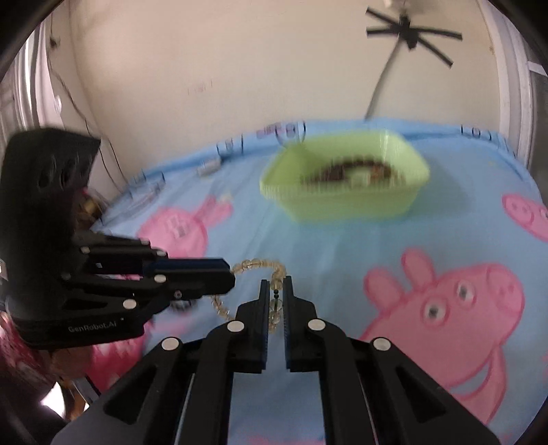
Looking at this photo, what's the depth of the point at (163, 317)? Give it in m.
0.184
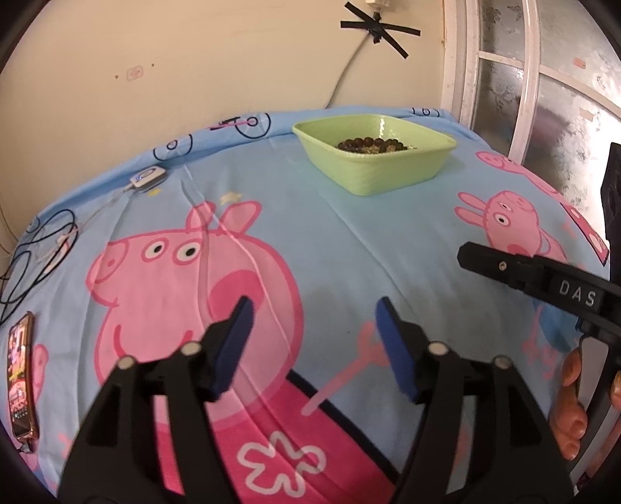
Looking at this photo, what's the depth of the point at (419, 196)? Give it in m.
0.246
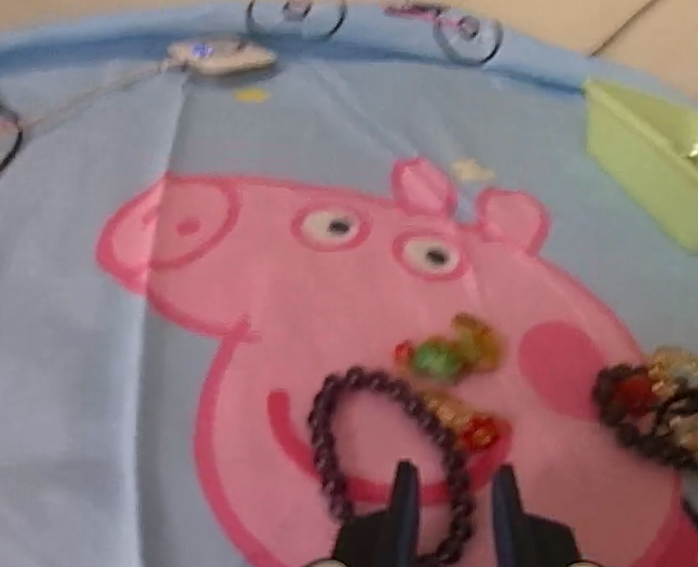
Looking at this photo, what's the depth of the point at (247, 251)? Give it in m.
0.205
